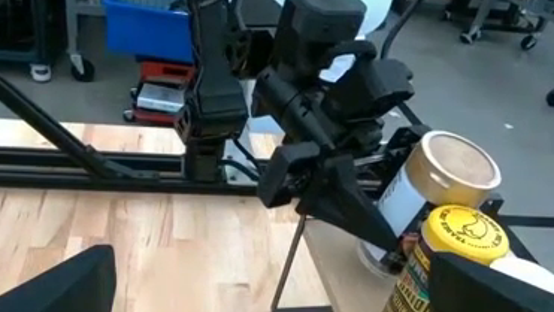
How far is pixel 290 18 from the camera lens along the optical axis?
408 mm

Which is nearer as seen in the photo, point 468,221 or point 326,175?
point 468,221

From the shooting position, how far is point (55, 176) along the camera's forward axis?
0.66 metres

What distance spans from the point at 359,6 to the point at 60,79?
93.80 inches

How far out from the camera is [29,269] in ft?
1.73

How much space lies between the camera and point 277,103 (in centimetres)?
44.2

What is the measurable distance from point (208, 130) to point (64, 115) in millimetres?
1786

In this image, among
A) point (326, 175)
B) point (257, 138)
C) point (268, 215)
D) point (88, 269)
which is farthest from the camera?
point (257, 138)

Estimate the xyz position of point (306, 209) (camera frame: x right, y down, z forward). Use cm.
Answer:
(2.3, 4.4, 39.6)

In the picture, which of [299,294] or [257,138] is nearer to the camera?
[299,294]

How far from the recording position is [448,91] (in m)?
3.23

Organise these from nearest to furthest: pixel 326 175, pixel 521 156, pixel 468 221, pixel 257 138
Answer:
pixel 468 221 → pixel 326 175 → pixel 257 138 → pixel 521 156

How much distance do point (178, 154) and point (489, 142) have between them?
7.629ft

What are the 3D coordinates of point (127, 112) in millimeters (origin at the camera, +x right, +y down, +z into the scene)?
(-702, -203, 2232)

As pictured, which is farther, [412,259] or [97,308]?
[412,259]

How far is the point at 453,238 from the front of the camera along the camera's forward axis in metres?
0.30

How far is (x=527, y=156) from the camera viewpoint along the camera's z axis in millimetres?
2656

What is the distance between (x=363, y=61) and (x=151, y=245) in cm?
35.9

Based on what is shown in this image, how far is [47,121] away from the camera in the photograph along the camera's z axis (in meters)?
0.61

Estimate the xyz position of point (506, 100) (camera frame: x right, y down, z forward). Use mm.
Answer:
(1450, -345, 3255)

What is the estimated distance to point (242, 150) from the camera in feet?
2.40

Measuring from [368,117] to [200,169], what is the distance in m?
0.34

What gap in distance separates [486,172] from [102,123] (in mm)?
2067
